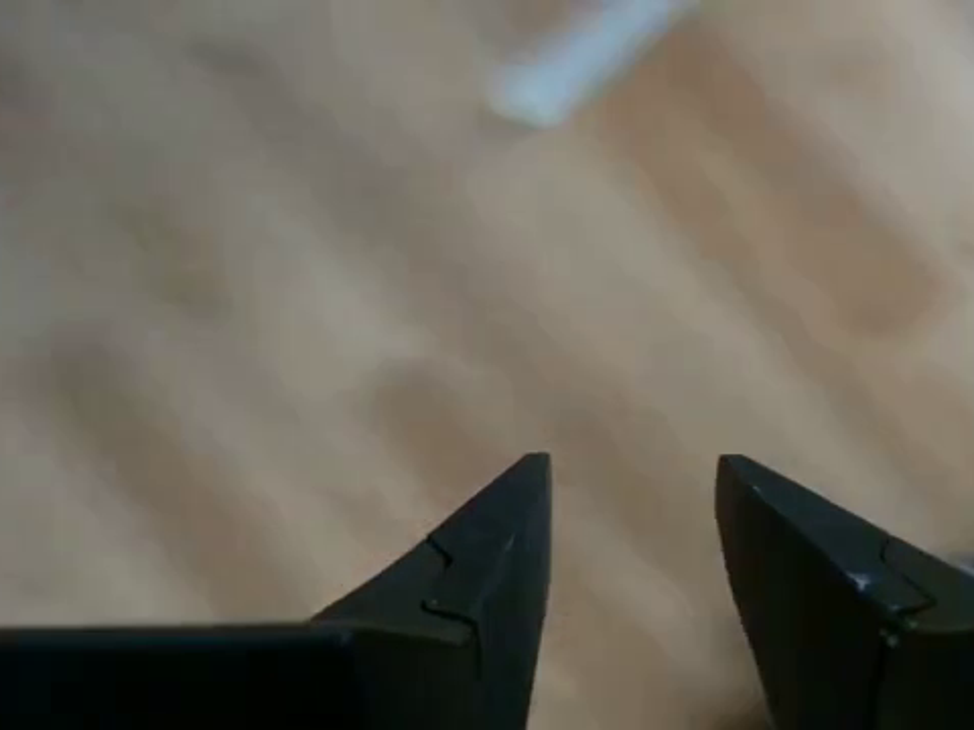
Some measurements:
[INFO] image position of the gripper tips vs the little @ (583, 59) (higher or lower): lower
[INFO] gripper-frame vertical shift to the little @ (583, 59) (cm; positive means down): -7.6
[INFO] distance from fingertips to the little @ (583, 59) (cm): 17.8
